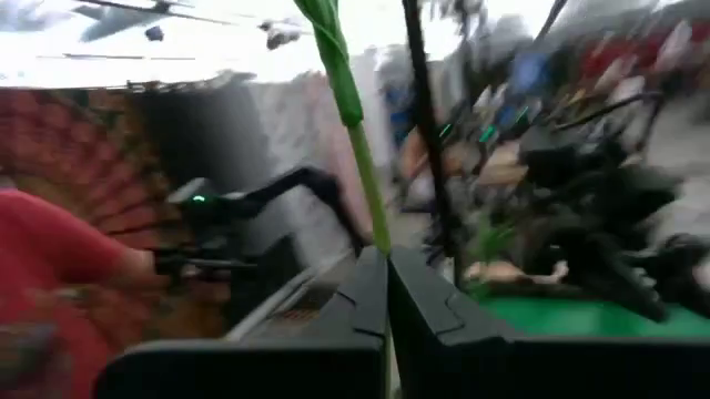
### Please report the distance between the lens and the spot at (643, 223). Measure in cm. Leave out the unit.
35.8

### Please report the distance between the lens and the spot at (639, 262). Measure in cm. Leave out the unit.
35.0

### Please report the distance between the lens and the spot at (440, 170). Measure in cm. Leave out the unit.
92.4

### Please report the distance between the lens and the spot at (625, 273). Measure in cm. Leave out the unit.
31.7

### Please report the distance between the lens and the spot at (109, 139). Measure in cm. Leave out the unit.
196.0

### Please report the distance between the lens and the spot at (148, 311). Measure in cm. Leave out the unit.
202.0

